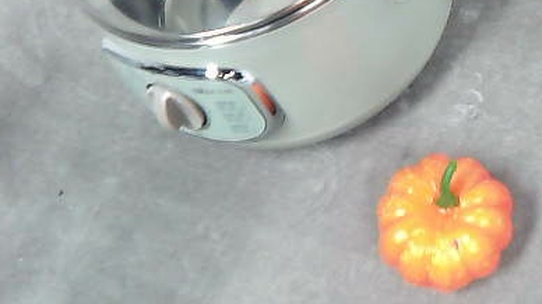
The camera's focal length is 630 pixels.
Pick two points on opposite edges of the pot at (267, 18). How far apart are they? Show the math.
Physical size ≈ 22.2 cm
Edges: (95, 20), (446, 20)
Size in pixels = 446 − 95 = 351 px
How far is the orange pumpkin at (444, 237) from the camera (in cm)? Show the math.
Physical size ≈ 8.2 cm
Edges: (444, 155), (444, 290)
Size in pixels = 290 − 155 = 135 px
Depth = focal length × physical size ÷ size in pixels = 630 × 8.2 ÷ 135 = 38.3 cm
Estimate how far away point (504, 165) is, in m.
0.42
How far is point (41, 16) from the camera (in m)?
0.59
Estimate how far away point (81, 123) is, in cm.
52.6
